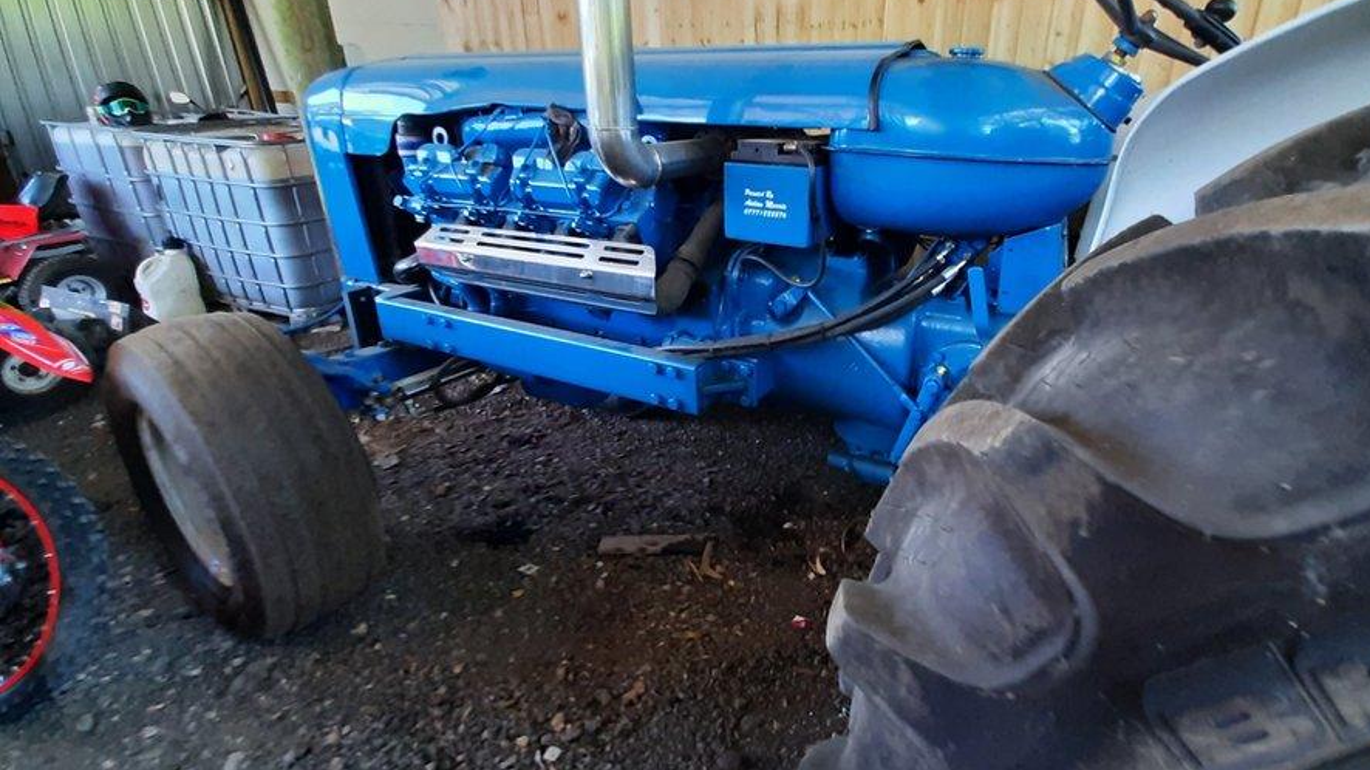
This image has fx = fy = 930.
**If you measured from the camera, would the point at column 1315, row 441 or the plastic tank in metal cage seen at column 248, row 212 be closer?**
The point at column 1315, row 441

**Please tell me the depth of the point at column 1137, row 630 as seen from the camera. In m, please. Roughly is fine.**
Around 1.39 m

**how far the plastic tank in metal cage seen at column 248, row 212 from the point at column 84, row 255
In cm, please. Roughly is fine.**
Around 269 cm

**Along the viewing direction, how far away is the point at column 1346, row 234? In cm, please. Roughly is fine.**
Around 119 cm

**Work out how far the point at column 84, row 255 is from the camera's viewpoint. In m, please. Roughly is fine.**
Around 6.58 m

